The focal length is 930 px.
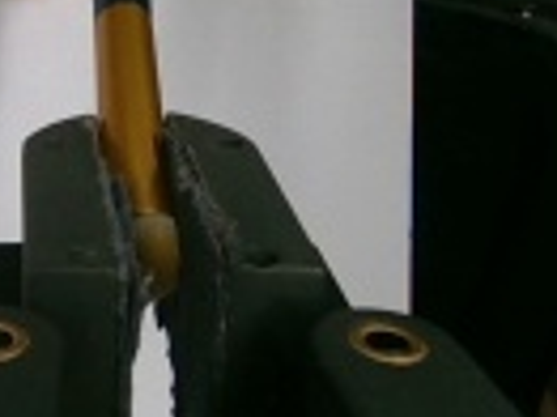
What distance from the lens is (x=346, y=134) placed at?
243 millimetres

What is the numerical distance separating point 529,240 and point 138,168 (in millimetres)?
279

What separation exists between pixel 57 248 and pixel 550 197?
0.305 meters

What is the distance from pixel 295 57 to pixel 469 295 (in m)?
0.146

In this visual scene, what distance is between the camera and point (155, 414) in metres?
0.206

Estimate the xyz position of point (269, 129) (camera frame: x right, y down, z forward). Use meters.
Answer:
(-0.003, -0.020, 0.237)

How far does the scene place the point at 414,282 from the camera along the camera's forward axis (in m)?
0.356

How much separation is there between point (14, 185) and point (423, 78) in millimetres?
196

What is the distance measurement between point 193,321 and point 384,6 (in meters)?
0.186

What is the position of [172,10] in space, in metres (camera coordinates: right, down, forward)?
(-0.028, -0.052, 0.240)

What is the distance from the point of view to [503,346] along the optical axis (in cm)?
35.8

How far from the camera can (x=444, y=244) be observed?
1.175 ft

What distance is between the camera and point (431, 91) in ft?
1.202

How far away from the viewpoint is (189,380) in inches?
3.45

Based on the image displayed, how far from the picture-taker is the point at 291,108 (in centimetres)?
24.0

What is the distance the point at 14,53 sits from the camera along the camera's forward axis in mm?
223

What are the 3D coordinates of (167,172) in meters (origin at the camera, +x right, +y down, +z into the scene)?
(-0.012, -0.004, 0.100)
